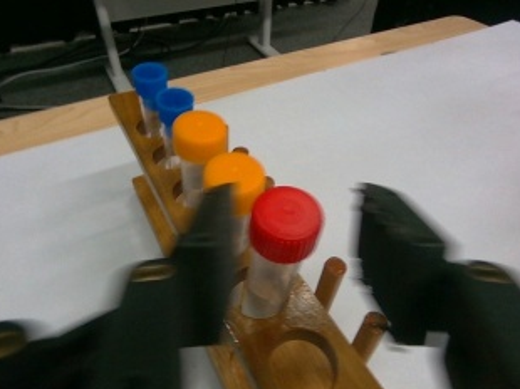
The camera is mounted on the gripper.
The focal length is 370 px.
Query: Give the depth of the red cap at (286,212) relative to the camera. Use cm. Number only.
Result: 10.5
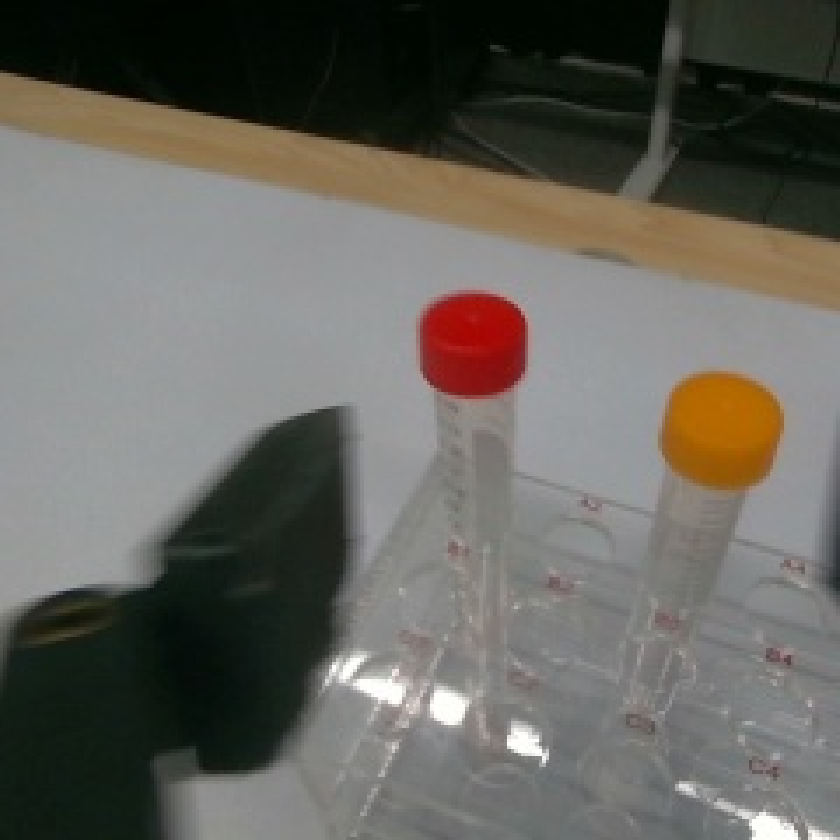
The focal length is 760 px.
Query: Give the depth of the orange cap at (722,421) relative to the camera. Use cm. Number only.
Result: 13.2
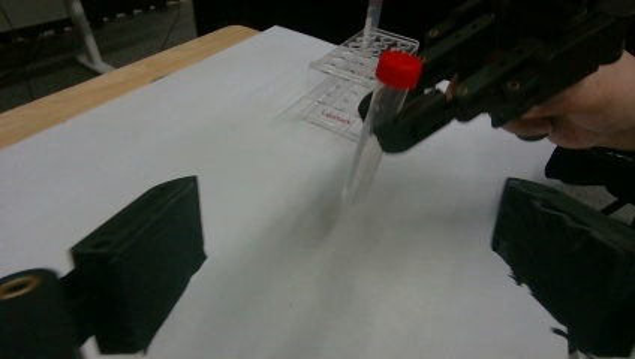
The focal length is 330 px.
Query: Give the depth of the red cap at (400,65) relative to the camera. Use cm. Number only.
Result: 15.2
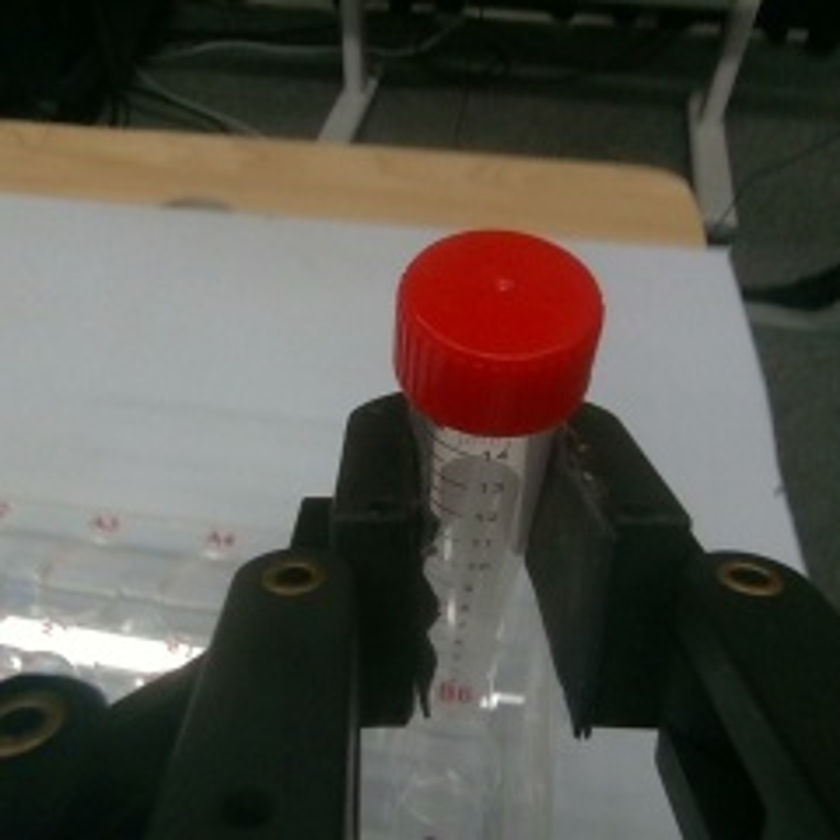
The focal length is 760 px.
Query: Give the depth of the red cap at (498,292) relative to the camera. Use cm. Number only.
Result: 7.3
